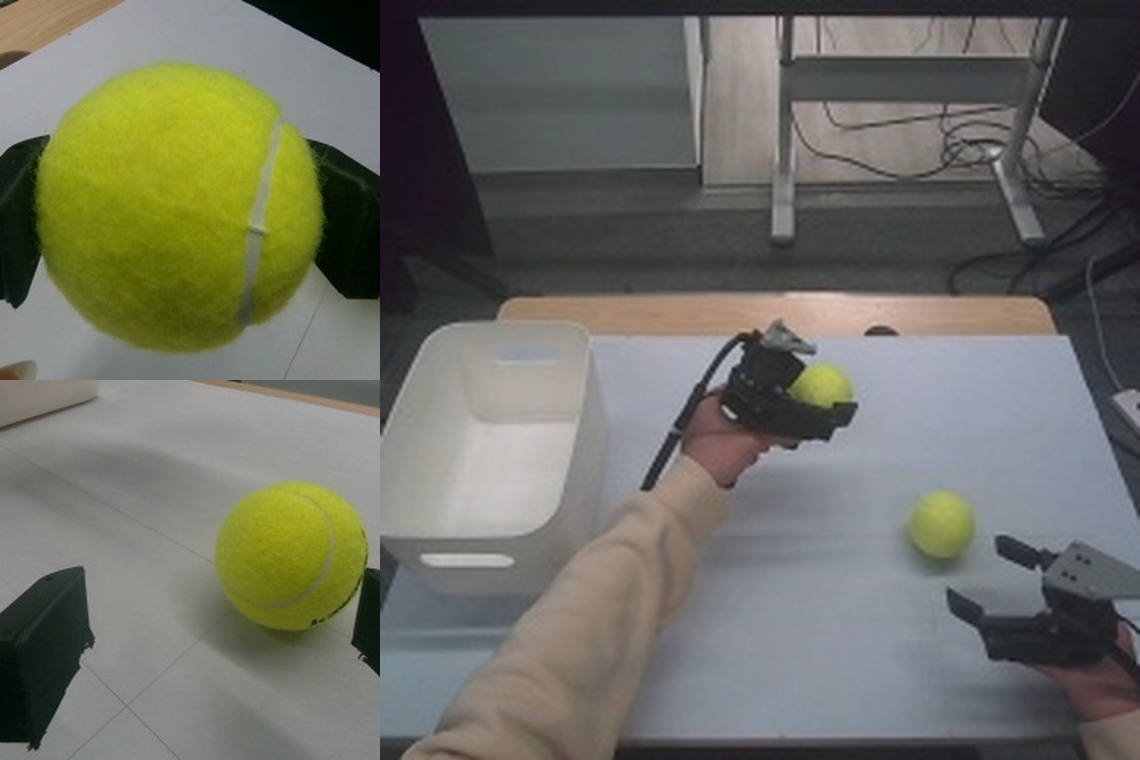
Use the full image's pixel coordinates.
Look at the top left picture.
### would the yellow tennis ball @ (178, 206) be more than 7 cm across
No.

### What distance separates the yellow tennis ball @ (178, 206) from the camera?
About 0.048 m.

